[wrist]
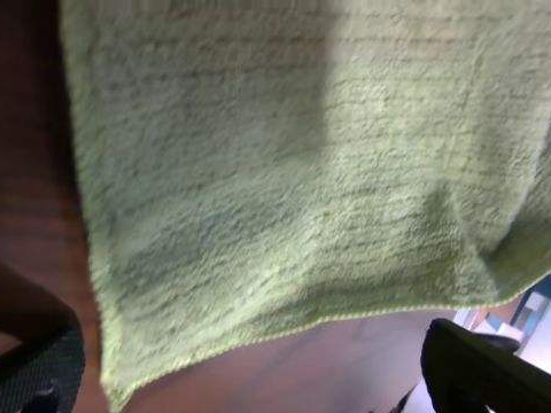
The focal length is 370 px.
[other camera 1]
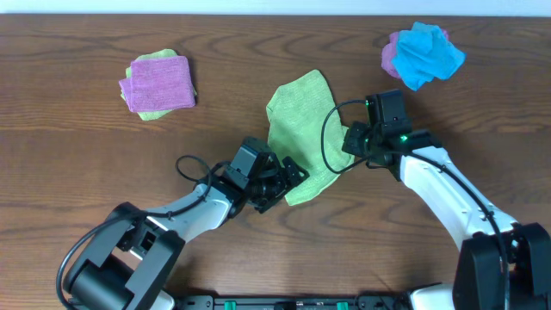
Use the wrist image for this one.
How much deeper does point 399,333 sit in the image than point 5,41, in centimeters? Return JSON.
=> {"result_cm": 35.8}
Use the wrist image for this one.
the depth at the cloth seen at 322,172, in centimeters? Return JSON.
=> {"result_cm": 14.3}
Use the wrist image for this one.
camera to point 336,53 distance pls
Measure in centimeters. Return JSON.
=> {"result_cm": 12.7}
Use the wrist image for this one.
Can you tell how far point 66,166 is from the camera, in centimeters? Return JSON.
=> {"result_cm": 7.6}
